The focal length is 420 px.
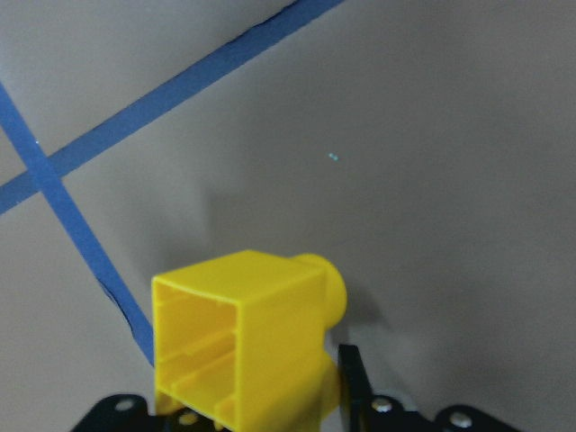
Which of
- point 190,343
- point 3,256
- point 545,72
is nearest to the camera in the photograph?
point 190,343

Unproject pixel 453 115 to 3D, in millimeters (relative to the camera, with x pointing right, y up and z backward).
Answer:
(64, 40, -164)

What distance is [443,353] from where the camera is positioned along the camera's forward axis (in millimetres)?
181

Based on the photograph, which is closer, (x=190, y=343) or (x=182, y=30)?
(x=190, y=343)

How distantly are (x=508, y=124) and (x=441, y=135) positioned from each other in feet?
0.09

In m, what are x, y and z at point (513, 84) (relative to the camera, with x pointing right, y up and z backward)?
(0.086, 0.051, -0.160)

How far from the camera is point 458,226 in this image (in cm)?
17.1

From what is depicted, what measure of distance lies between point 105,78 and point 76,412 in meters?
0.15

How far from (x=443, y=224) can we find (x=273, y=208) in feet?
0.23

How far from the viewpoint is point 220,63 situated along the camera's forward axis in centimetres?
16.5

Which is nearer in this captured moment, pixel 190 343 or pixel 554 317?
pixel 190 343

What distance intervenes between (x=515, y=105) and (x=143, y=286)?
17.0 cm

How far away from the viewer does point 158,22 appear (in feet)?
0.54

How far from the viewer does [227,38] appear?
6.44 inches

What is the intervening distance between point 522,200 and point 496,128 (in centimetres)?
3.1

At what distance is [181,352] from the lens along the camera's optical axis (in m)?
0.13

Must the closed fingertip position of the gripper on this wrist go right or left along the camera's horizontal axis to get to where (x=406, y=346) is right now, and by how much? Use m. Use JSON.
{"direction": "right", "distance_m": 0.038}

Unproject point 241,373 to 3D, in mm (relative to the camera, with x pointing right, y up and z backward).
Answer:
(-13, -40, -108)

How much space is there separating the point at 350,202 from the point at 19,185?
0.14 meters

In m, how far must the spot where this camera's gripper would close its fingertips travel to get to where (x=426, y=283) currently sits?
0.06

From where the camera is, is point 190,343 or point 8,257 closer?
point 190,343

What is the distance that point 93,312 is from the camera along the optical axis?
0.19 m

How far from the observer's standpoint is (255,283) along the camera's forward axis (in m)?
0.12

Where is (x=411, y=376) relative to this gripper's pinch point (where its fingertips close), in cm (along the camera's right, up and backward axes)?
(4.1, -1.2, -2.3)

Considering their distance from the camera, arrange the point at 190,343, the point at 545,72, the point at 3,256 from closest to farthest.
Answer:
the point at 190,343 < the point at 545,72 < the point at 3,256

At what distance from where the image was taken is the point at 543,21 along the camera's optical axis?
15.5cm

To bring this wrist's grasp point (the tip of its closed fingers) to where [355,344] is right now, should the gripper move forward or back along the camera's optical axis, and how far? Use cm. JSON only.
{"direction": "forward", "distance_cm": 2.2}
